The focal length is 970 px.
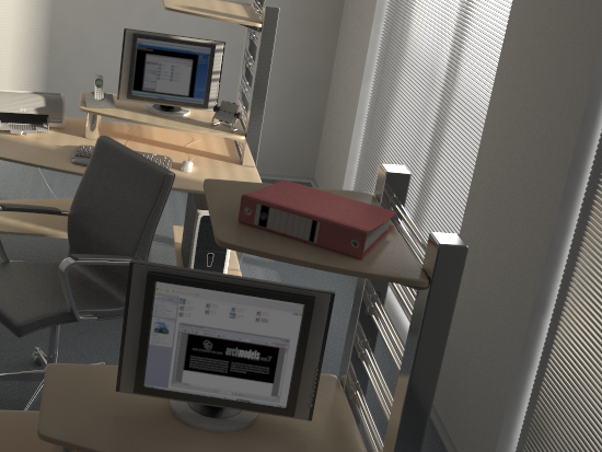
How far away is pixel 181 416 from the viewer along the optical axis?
8.45ft

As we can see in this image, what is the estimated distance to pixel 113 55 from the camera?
653 cm

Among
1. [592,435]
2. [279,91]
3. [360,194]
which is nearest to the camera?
[360,194]

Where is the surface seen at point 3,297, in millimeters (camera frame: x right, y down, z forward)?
(-1133, 270, 3745)

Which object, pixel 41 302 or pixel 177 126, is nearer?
pixel 41 302

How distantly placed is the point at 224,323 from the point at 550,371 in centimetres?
158

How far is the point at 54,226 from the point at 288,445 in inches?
112

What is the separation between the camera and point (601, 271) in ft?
10.7

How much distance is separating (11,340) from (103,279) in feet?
2.40

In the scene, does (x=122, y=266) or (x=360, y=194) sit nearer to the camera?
(x=360, y=194)

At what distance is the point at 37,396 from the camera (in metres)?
3.99

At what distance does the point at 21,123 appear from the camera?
5.03m

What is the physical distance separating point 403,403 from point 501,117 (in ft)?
6.32

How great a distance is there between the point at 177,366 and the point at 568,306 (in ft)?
5.17

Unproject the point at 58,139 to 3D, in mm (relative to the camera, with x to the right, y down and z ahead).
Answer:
(-1230, -440, 4932)

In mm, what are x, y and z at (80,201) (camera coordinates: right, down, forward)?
(-928, -103, 4106)

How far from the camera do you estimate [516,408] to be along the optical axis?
3.75m

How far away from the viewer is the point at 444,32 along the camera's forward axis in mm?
4902

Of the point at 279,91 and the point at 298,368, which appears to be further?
the point at 279,91

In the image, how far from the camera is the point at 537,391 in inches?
144

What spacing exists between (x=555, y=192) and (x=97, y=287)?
1879 millimetres

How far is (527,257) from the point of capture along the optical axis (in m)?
3.65

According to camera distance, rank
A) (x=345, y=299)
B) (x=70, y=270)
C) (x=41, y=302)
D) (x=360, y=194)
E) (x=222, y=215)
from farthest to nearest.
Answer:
(x=345, y=299) > (x=70, y=270) > (x=41, y=302) > (x=360, y=194) > (x=222, y=215)
